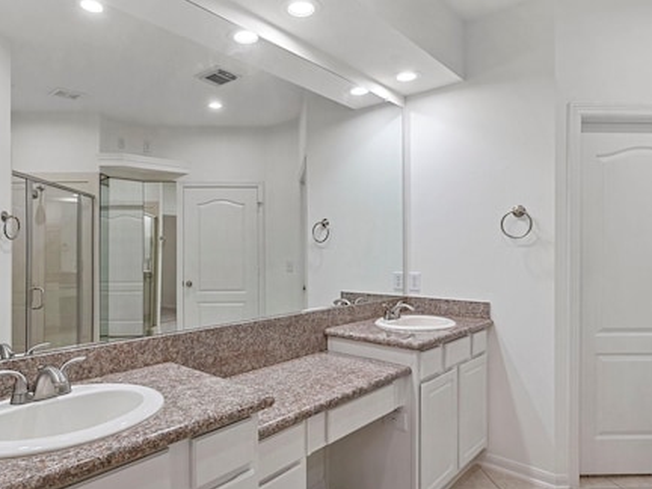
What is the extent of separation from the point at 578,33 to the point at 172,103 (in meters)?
2.19

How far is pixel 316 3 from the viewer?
76.9 inches

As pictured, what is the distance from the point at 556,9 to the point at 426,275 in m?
1.59

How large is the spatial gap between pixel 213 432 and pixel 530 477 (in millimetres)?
2189

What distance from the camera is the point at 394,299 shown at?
2952 mm

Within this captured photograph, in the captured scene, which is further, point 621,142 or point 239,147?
point 621,142

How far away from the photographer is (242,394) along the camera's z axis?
1.26m

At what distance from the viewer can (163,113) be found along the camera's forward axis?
178cm

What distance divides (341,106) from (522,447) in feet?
7.20

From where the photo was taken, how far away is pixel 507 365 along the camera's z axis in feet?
8.81

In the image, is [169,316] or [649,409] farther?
[649,409]

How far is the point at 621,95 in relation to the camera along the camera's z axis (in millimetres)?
2654

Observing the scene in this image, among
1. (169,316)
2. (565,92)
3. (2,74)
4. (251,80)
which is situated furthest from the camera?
(565,92)

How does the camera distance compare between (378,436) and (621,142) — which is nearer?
(378,436)

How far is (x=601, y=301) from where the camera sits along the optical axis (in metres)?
2.68

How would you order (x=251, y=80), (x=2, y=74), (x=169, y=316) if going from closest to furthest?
(x=2, y=74), (x=169, y=316), (x=251, y=80)

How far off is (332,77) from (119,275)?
1.52m

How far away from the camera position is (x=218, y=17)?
184 cm

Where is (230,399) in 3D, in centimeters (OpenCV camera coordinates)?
(-27, 43, 122)

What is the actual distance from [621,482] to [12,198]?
3196 millimetres

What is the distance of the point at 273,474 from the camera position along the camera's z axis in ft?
4.68

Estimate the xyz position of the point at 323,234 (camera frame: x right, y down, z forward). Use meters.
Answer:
(-0.02, -0.05, 2.49)

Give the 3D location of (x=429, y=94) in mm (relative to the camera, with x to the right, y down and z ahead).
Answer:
(633, -930, 3011)
